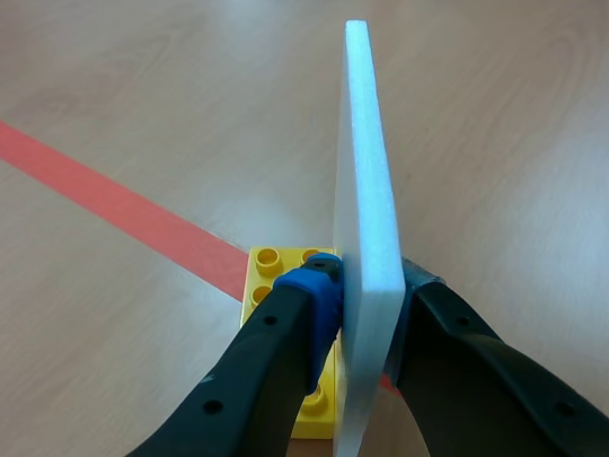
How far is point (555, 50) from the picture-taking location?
25.2 cm

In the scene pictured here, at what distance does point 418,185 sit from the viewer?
0.200 meters

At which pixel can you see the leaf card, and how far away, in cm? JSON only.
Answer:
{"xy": [362, 144], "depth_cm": 9.7}

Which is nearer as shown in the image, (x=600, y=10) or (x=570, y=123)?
(x=570, y=123)

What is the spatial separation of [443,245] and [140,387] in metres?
0.128

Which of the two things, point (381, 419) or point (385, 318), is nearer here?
point (385, 318)

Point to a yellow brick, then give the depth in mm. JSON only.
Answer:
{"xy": [253, 282], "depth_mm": 157}

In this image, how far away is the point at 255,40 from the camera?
28.3cm

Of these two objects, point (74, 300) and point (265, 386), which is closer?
point (265, 386)

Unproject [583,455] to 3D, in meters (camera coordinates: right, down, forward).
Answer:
(0.035, 0.029, 0.053)

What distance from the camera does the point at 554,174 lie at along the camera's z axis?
0.197m

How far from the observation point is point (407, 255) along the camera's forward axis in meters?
0.179

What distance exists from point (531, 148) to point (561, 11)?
127 millimetres

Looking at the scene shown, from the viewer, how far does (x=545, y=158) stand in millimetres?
203

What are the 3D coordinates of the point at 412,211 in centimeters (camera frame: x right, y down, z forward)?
(4.7, -0.7, 19.2)

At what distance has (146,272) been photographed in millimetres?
185

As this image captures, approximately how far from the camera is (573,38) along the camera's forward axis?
0.842 feet

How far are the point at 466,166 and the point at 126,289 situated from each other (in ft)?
0.519

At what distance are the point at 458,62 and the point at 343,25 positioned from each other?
7.8 centimetres
